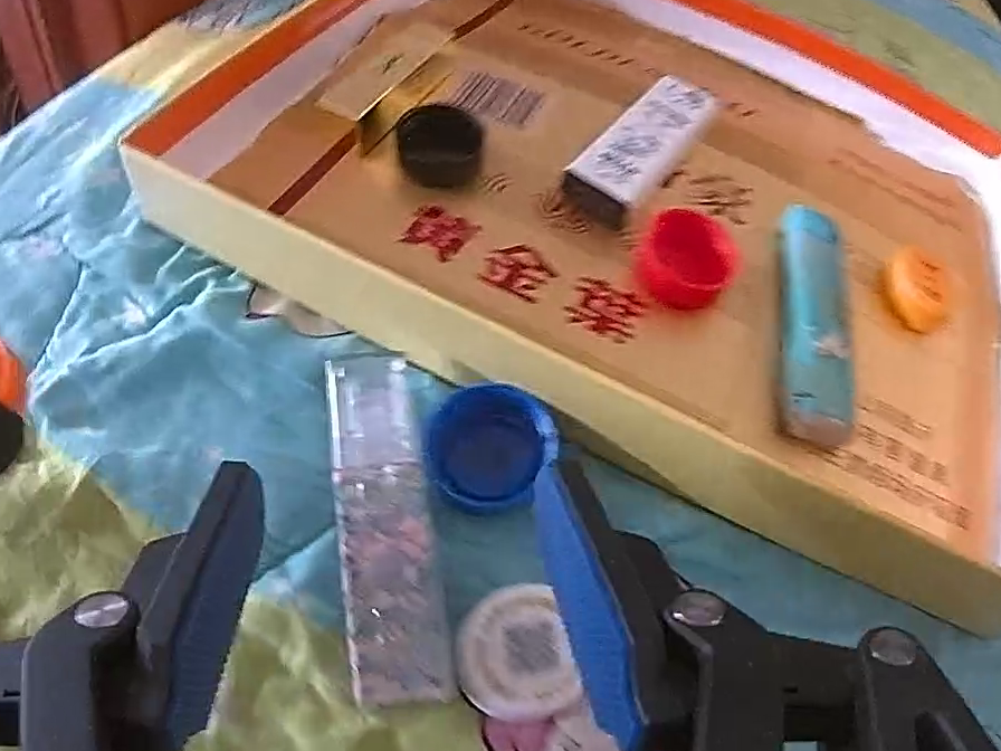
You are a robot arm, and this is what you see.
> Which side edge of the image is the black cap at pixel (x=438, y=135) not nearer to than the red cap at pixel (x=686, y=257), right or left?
right
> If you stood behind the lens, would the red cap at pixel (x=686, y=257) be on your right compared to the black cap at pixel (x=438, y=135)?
yes
